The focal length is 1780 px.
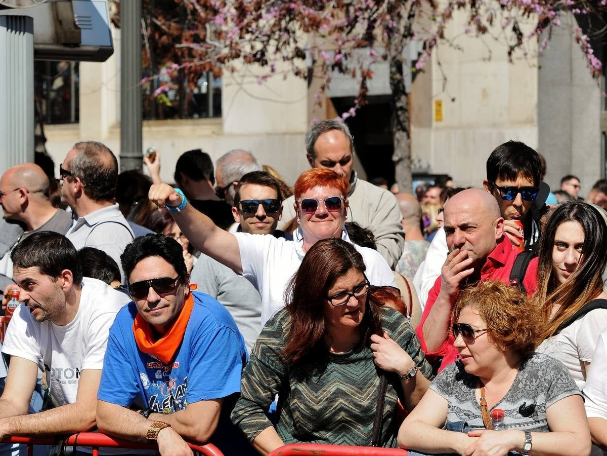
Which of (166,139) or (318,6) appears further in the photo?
(166,139)

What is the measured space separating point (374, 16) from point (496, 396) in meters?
15.8

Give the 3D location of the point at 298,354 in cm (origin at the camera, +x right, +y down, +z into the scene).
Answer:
(-2, 59, 830)

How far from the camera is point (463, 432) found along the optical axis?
7.75 metres

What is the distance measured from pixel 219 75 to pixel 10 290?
16.3 meters

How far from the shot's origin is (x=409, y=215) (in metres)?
16.9

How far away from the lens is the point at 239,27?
80.0 ft

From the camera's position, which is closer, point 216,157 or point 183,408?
point 183,408

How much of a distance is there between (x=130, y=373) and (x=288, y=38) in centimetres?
1610

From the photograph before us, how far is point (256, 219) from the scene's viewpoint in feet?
37.5

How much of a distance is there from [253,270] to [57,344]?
1.13 metres

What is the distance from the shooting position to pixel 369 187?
12740 millimetres

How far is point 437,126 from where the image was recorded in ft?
111

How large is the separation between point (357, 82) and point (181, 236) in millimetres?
20252

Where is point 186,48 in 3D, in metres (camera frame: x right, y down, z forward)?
(-1.92, -2.93, 29.27)

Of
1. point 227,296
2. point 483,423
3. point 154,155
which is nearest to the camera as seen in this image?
point 483,423

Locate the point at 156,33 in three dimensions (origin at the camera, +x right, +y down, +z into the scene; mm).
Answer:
(-2470, -3249, 29887)

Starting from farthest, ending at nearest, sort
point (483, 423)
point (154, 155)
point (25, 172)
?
point (154, 155) → point (25, 172) → point (483, 423)

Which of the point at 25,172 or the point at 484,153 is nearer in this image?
the point at 25,172

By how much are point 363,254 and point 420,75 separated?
24331mm

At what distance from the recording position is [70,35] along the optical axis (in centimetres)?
1623

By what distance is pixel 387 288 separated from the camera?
912 centimetres

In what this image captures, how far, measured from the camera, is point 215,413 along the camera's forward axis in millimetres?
8736
